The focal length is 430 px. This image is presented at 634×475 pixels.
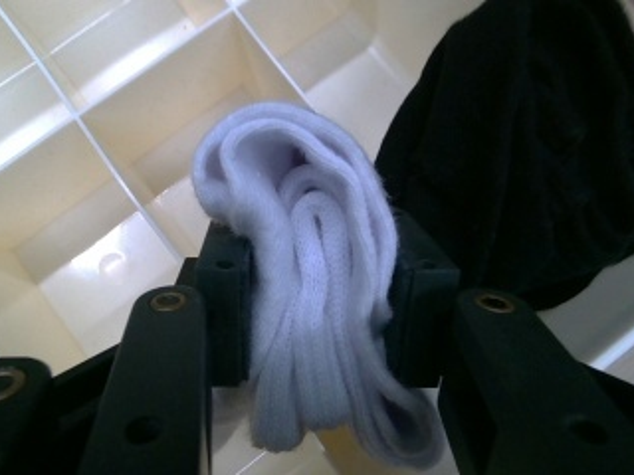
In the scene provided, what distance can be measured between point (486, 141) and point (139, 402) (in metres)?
0.09

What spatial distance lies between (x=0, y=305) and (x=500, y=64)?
155 mm

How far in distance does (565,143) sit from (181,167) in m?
0.13

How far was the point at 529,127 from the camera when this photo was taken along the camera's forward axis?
97mm

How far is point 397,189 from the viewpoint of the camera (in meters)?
0.11

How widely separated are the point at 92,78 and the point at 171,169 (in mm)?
51

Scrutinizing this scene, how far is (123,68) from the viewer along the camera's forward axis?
0.17 metres

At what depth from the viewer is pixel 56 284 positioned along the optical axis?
0.515 ft

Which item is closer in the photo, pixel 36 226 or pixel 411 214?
pixel 411 214

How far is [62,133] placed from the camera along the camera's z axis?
0.12m

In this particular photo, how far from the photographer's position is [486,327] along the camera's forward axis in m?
0.07

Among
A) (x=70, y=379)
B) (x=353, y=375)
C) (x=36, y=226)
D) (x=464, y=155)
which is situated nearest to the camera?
(x=70, y=379)

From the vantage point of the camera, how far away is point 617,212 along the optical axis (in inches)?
4.04

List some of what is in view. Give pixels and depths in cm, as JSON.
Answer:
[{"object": "black sock", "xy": [537, 149], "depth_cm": 9.7}, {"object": "rolled white sock", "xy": [308, 198], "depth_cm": 8.8}]

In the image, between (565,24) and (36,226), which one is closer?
(565,24)

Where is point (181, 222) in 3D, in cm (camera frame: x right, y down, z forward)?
(-5.3, -0.6, 16.5)

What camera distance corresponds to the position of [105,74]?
0.17m

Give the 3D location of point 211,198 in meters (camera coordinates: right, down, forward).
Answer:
(-0.022, -0.008, 0.089)
